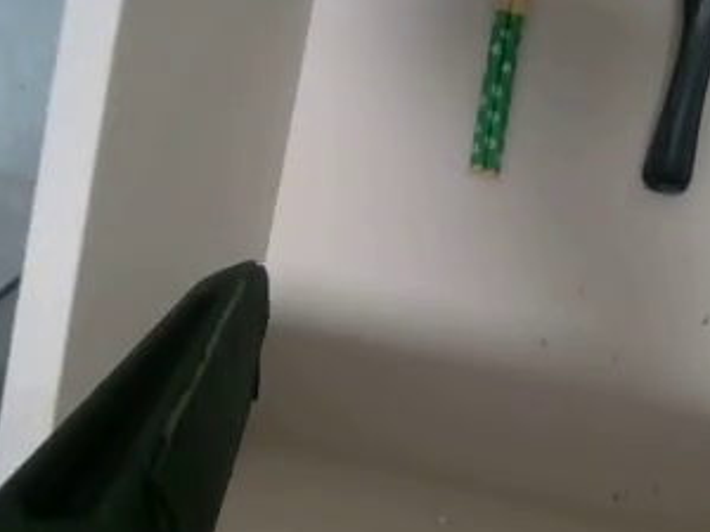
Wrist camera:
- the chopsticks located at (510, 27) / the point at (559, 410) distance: 18.6 cm
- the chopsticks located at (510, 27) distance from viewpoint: 36.7 cm
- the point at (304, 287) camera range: 39.5 cm
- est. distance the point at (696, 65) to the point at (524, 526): 22.4 cm
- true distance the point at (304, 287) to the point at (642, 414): 17.8 cm
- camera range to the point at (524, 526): 33.6 cm
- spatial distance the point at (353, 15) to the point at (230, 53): 8.1 cm
